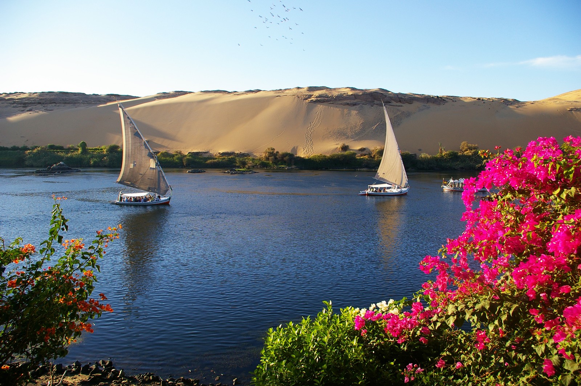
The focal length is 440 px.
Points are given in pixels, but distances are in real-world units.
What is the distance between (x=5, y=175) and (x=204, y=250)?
5588 centimetres

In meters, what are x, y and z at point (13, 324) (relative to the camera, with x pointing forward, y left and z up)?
(6.29, 3.93, -1.88)

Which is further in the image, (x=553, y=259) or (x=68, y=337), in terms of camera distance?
(x=68, y=337)

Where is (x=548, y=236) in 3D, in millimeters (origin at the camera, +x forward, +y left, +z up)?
(5566, -3248, -551)

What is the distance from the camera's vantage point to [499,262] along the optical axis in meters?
6.36

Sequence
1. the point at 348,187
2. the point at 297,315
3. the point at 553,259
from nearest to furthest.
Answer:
1. the point at 553,259
2. the point at 297,315
3. the point at 348,187

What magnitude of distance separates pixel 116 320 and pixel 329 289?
24.7 feet

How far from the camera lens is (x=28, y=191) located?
45.8 metres

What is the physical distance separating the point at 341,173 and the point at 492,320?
69275mm

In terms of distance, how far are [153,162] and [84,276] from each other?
107 feet

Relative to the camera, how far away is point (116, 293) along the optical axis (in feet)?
54.7

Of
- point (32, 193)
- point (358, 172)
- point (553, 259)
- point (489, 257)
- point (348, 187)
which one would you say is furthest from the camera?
point (358, 172)

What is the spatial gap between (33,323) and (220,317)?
8.54 m

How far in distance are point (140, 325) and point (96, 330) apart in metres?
1.29

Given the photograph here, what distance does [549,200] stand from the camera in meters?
5.67

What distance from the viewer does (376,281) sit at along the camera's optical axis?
58.4 ft

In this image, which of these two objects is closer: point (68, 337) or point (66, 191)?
point (68, 337)

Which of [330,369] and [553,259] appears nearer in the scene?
[553,259]

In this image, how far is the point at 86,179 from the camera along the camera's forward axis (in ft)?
198

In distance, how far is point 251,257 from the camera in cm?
2145

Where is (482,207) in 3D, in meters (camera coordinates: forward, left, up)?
(6.19, -2.69, -0.20)

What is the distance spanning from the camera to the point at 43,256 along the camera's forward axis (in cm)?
2086

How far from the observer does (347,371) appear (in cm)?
690
